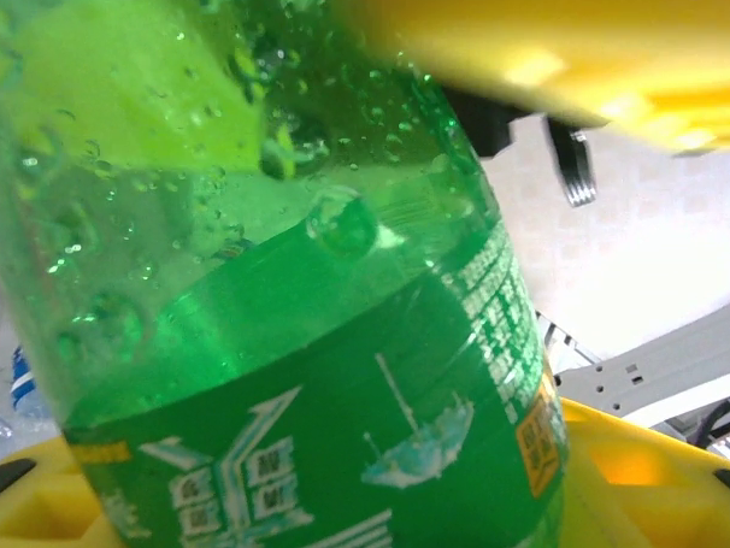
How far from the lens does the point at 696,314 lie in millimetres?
628

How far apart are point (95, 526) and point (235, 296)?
1.20 inches

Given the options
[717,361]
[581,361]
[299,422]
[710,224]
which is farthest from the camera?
[581,361]

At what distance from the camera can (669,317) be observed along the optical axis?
64.7 cm

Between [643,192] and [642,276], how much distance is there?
12.1cm

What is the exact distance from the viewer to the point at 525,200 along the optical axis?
2.222ft

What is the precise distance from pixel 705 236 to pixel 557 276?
0.193 m

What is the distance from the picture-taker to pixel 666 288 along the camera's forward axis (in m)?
0.632

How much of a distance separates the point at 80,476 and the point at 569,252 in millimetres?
705

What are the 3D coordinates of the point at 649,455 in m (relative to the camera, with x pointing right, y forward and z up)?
(0.041, 0.066, -0.026)

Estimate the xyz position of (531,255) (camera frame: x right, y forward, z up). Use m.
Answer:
(0.253, 0.713, 0.028)

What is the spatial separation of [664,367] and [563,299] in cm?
36.3

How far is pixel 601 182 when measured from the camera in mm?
612

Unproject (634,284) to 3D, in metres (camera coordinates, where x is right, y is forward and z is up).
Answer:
(0.376, 0.652, -0.015)

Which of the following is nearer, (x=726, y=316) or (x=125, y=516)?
(x=125, y=516)

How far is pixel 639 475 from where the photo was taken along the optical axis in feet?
0.211

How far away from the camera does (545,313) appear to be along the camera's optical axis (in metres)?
0.749

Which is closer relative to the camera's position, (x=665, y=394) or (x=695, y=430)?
(x=665, y=394)

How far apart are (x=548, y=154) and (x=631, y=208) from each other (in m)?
0.128

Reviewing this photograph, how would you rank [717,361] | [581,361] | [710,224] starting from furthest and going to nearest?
1. [581,361]
2. [710,224]
3. [717,361]

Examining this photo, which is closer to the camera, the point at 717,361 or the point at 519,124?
the point at 717,361

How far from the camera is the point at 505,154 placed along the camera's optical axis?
66.5 cm

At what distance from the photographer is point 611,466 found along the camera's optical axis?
6.6 cm
